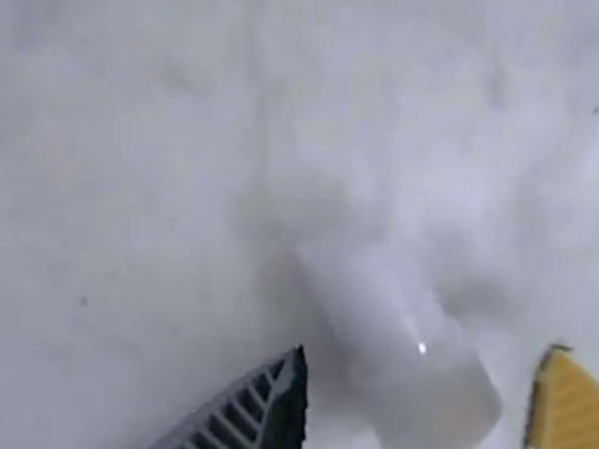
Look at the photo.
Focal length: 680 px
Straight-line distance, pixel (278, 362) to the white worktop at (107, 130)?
approx. 0.051 m

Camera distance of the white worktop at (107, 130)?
approx. 0.124 m

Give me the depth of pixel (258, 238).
approx. 0.130 m

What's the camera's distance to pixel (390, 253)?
approx. 0.135 m

